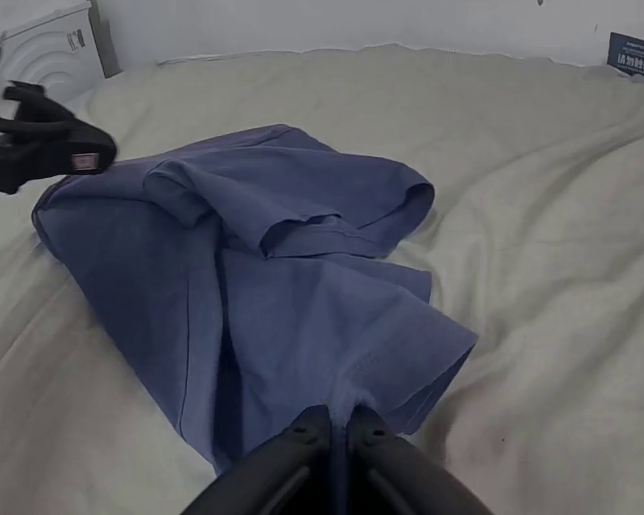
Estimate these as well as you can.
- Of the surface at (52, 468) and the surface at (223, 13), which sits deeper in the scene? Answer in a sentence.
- Comparing the surface at (223, 13) and the surface at (52, 468), the more distant object is the surface at (223, 13).
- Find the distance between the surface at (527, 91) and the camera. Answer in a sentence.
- The estimated depth of the surface at (527, 91) from the camera is 50.5 centimetres.
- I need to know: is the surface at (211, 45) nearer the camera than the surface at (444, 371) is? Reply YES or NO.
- NO
